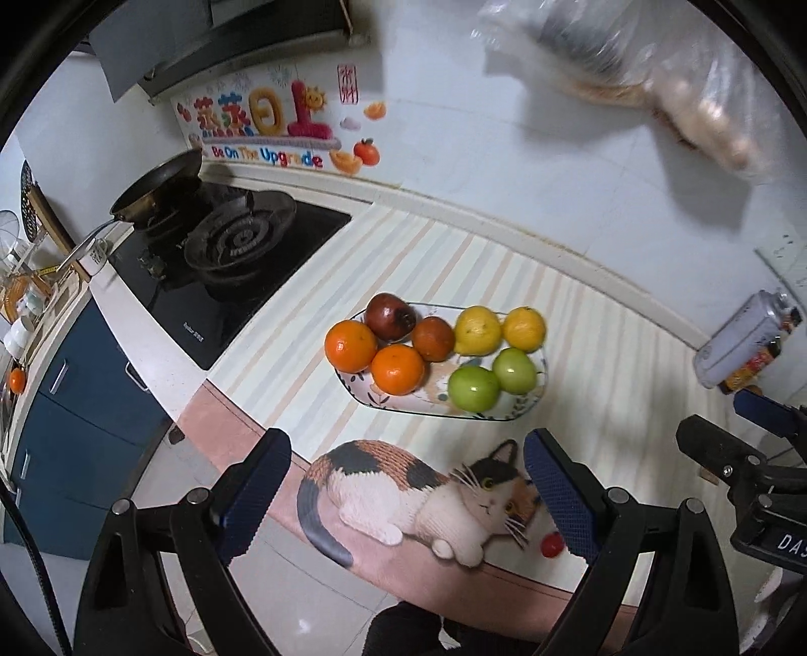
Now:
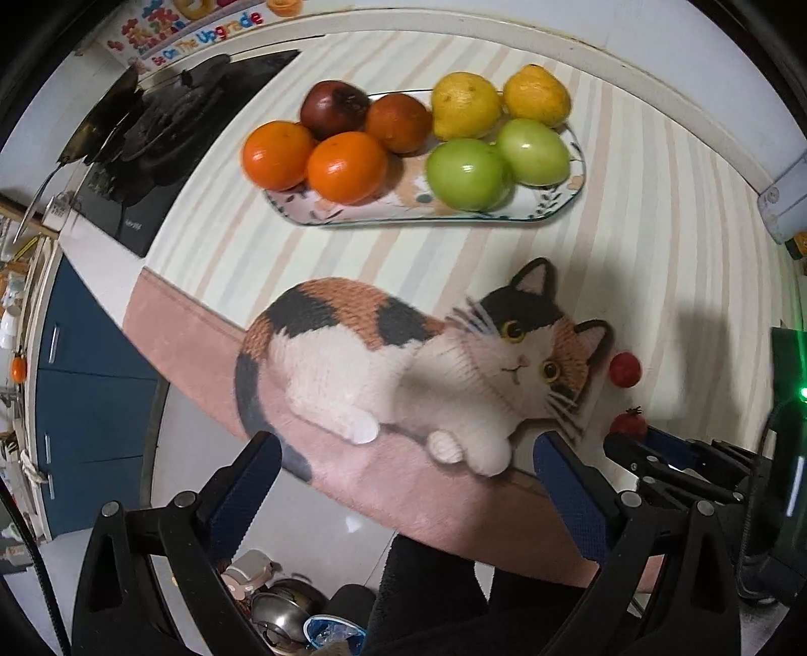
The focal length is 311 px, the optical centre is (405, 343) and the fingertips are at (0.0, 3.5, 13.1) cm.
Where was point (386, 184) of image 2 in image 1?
[420, 384]
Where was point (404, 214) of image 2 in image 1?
[431, 409]
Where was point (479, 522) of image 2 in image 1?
[461, 594]
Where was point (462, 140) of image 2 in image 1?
[473, 363]
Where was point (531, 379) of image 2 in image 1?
[497, 511]
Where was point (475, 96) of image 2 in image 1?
[486, 332]
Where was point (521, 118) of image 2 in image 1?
[512, 348]
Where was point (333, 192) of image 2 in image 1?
[388, 387]
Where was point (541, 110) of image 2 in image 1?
[526, 344]
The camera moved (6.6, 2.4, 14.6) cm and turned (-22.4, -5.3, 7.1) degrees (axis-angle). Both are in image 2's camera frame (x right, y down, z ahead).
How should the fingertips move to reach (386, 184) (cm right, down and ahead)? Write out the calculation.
Match in image 1: (420, 384)
Lens distortion: too large to triangulate
Estimated depth ≈ 23.4 cm
Right of the camera ≈ -1.6 cm
Down from the camera ≈ -13.1 cm
Offset = (right, down, depth) - fingertips = (-1.6, -13.1, 23.4) - (0.0, 3.5, 13.1) = (-1.6, -16.6, 10.3) cm
Between the fingers? no
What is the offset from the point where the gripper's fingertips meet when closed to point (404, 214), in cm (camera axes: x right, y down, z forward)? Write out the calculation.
Match in image 1: (431, 409)
Lens distortion: too large to triangulate
Estimated depth ≈ 21.4 cm
Right of the camera ≈ 0.0 cm
Down from the camera ≈ -9.5 cm
Offset = (right, down, depth) - fingertips = (0.0, -9.5, 21.4) - (0.0, 3.5, 13.1) = (0.0, -13.0, 8.3) cm
Between the fingers? no
